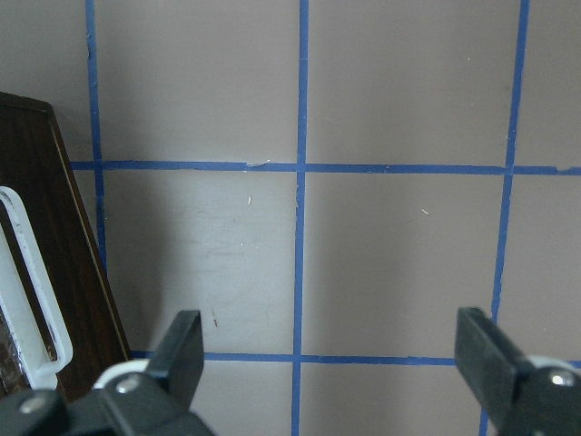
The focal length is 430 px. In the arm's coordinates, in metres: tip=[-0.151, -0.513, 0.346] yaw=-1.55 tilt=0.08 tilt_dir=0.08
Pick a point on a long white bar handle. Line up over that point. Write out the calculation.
Long white bar handle: pixel (41, 371)
Spot straight below the gripper: (315, 212)
Offset right in the picture ≈ -0.231 m
Offset up in the picture ≈ -0.111 m
Picture right, in the arm's axes = (cos(yaw), sin(yaw)) = (cos(-1.55), sin(-1.55)) = (0.021, -1.000)
Picture up, in the arm's axes = (-sin(yaw), cos(yaw)) = (1.000, 0.021)
Move = offset right × picture right + offset up × picture up = -0.231 × (0.021, -1.000) + (-0.111) × (1.000, 0.021) = (-0.116, 0.229) m
Target = tip + move = (-0.151, -0.513) + (-0.116, 0.229) = (-0.267, -0.284) m
Length of the move = √((-0.116)² + 0.229²) = 0.257 m
Lined up before the move (within 0.02 m)? 0.257 ≥ 0.02, so no
